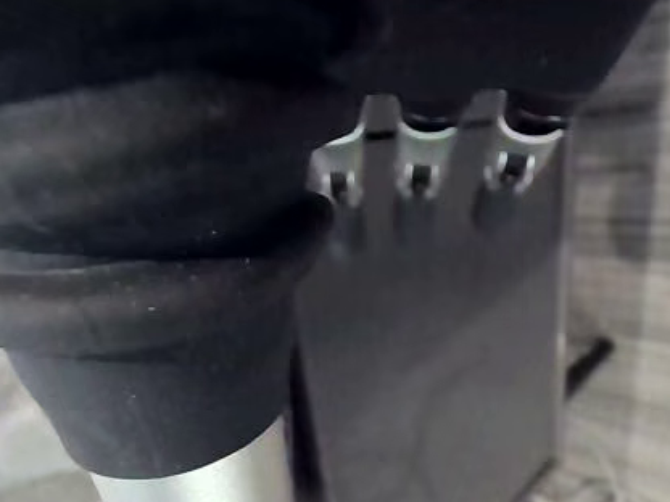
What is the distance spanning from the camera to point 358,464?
31.5 cm

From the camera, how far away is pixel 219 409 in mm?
92

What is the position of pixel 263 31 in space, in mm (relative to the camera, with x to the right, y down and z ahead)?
(-9, -27, 66)

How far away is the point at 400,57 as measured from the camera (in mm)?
94

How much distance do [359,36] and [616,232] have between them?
0.678 meters

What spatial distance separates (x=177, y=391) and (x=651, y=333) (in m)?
0.726

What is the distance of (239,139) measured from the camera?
2.66 inches

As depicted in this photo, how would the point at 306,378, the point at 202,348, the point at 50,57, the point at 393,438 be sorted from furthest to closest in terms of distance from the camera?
1. the point at 393,438
2. the point at 306,378
3. the point at 202,348
4. the point at 50,57

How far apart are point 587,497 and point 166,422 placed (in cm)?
91.2

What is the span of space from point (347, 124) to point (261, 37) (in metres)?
0.027

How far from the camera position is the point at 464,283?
378mm

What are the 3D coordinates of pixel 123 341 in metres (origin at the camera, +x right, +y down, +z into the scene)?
(-0.031, 0.014, 0.073)

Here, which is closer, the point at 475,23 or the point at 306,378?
the point at 475,23

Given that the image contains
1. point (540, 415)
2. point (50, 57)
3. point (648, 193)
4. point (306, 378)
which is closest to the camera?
point (50, 57)

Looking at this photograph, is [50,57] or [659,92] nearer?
[50,57]

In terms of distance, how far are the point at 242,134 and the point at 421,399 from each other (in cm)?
32.2

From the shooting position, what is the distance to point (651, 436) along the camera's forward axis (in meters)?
0.666

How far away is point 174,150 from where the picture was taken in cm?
6.4

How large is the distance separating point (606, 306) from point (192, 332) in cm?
73.1

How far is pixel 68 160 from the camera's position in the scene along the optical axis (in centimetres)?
6.2

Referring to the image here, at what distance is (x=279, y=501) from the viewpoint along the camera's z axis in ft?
0.384

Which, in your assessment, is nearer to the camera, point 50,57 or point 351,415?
point 50,57

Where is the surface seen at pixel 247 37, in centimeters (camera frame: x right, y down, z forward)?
(-1.1, -2.6, 6.5)
